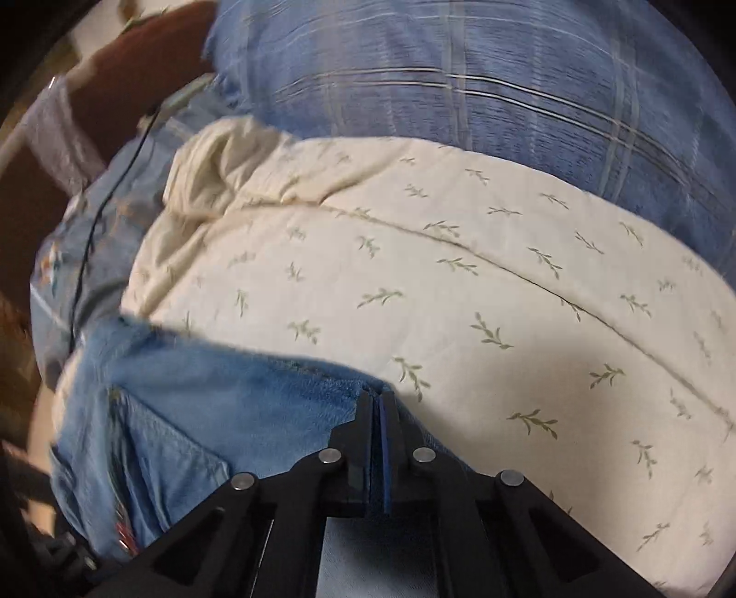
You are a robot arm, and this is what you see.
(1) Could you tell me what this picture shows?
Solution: A black gripper is positioned over a blue denim garment, with cream leaf-patterned fabric and blue plaid fabric lying beyond it.
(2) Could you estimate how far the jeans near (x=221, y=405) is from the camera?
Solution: Roughly 12.6 cm
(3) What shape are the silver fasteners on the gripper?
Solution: Round
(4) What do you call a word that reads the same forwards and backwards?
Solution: A palindrome
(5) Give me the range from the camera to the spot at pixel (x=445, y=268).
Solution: Roughly 17.3 cm
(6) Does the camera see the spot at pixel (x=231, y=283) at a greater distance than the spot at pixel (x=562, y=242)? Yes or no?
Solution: Yes
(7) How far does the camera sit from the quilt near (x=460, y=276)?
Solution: Roughly 16.7 cm
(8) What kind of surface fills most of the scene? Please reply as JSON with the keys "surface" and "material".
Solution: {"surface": "a pile of soft textiles", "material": "fabric"}
